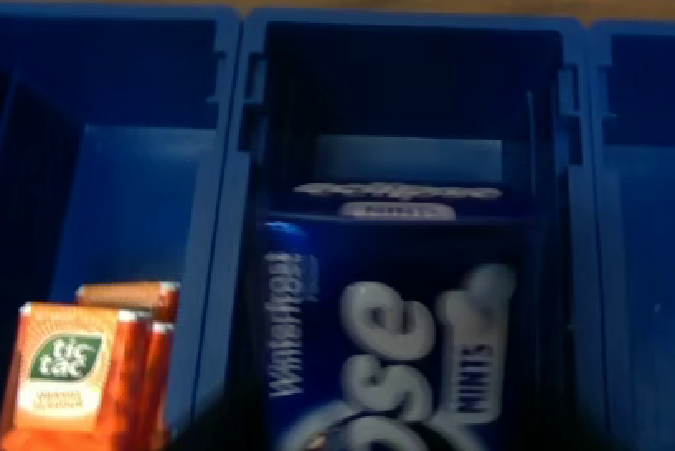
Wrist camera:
To bring the tool in line with the orange candy pack at [68, 441], nudge it left.
In this image, the depth of the orange candy pack at [68, 441] is roughly 161 mm.
In image space, the end effector points at the orange candy pack at [68, 441] after moving down.
